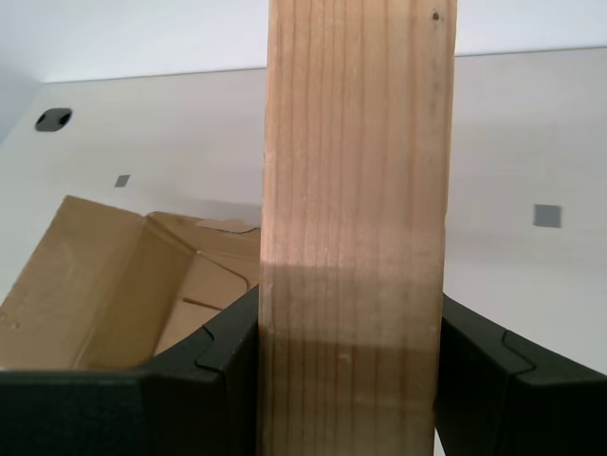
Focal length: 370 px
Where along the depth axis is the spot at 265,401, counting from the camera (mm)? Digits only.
77

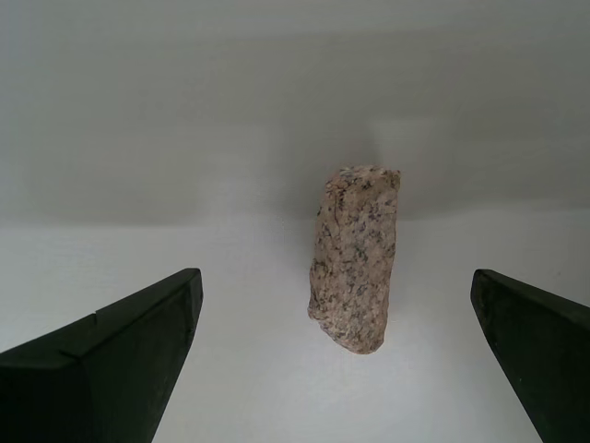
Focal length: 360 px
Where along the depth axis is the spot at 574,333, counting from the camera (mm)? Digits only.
71

